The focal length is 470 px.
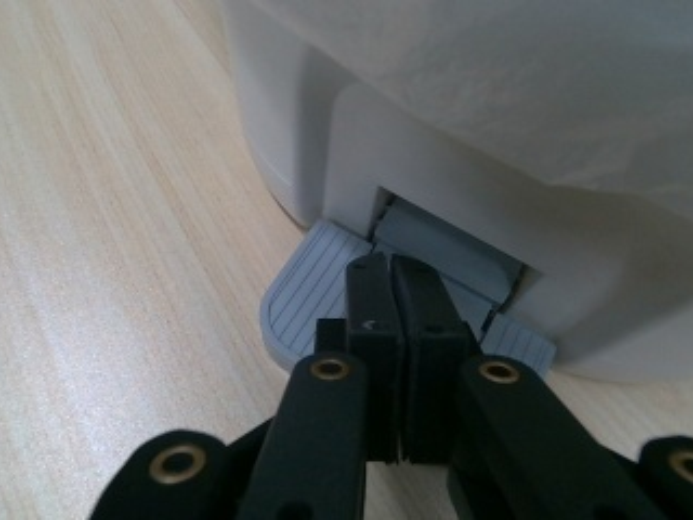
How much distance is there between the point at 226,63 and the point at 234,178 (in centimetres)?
5.2

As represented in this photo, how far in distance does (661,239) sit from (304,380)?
0.188 feet

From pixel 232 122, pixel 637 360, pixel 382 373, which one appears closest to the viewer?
pixel 382 373

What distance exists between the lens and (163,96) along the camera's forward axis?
0.510 feet

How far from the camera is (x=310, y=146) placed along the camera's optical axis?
0.10m

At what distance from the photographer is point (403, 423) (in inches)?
3.02

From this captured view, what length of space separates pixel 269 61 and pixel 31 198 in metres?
0.09

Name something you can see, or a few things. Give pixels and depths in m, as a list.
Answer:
- white bag (551,74): 0.040 m

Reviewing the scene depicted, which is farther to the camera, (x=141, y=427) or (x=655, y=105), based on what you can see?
(x=141, y=427)

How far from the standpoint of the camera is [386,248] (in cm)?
10.2

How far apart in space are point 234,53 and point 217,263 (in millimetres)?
55

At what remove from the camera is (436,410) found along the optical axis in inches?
2.90

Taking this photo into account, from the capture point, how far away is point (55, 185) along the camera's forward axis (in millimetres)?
134

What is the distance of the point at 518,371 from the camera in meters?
0.07

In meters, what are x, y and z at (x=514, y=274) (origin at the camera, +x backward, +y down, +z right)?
(-0.095, 0.003, 0.034)

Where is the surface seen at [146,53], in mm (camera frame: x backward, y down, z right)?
(-165, -73, -71)

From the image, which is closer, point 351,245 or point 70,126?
point 351,245

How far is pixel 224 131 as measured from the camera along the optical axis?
0.496ft
